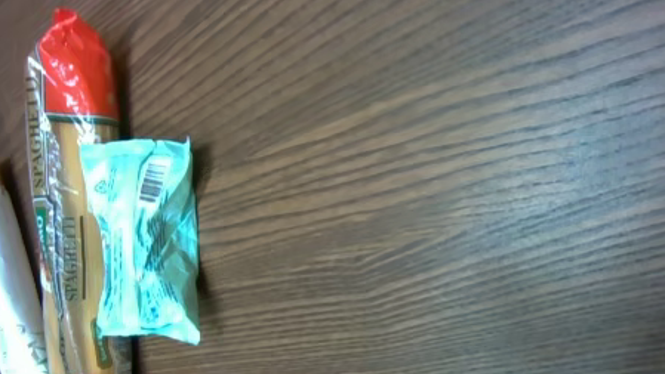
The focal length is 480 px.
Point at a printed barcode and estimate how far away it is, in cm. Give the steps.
Position in the image: (156, 167)
Opposite edges: (146, 201), (159, 159)
Apparent span = √((159 − 146)² + (201 − 159)²) = 44 px
Physical span ≈ 2.7 cm
Depth = focal length × physical span ÷ apparent span = 480 × 2.7 ÷ 44 = 29.5 cm
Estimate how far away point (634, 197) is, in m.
0.194
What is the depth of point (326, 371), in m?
0.270
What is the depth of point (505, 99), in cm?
21.4
